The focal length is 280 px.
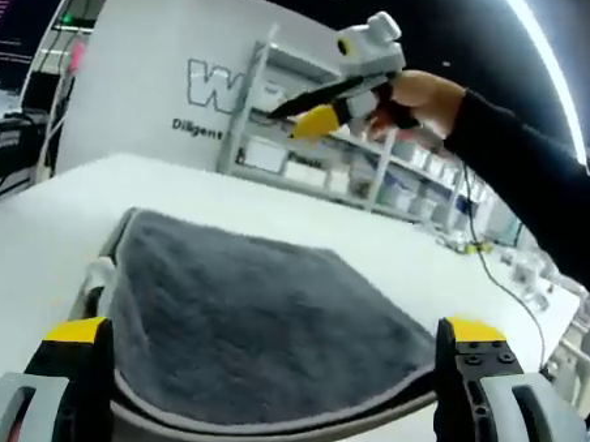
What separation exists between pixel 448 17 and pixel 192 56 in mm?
2683

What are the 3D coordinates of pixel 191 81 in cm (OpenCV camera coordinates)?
(-101.4, -138.0, 234.5)

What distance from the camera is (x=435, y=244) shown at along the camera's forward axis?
112.1cm

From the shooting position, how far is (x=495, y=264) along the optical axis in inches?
43.96

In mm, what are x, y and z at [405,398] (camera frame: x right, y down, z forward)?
(89, 140, 172)

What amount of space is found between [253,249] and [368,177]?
3.309 meters

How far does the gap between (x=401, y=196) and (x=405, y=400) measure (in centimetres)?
324.6

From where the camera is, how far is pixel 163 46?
2.086 m

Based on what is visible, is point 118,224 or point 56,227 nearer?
point 56,227

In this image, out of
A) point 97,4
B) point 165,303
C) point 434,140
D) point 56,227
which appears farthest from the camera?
point 434,140

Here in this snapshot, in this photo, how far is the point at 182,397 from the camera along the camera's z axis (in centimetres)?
12.6

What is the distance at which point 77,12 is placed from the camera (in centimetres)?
176.7

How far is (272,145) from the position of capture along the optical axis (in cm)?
250.5

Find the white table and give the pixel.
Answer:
(5, 241)

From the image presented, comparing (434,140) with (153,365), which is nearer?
(153,365)

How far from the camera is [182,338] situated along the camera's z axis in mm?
178

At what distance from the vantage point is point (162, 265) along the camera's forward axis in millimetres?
260

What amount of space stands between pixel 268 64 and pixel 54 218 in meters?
2.790

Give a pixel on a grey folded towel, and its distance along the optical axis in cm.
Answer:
[253, 326], 22.5 cm
